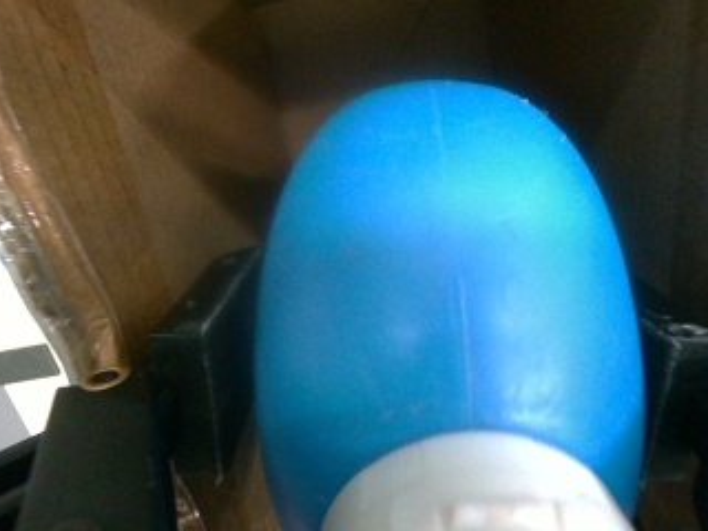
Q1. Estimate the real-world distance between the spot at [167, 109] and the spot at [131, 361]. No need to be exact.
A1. The actual distance between the spot at [167, 109] and the spot at [131, 361] is close to 0.05 meters.

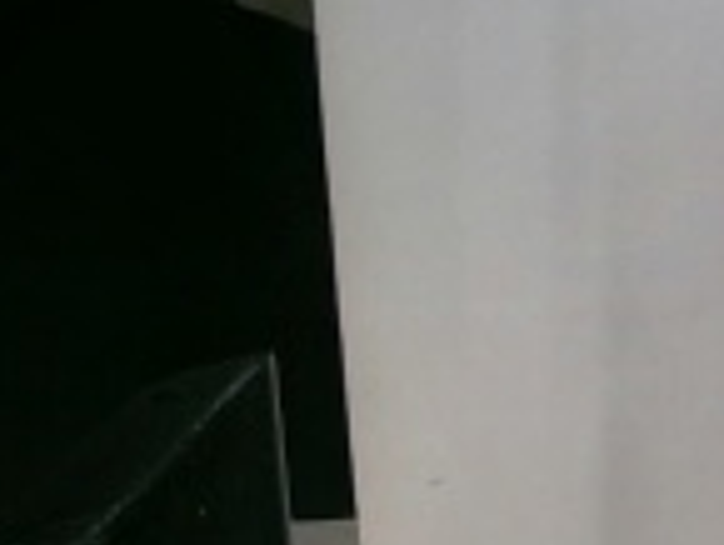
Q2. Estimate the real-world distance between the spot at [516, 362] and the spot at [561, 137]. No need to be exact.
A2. The actual distance between the spot at [516, 362] and the spot at [561, 137] is close to 0.05 meters.

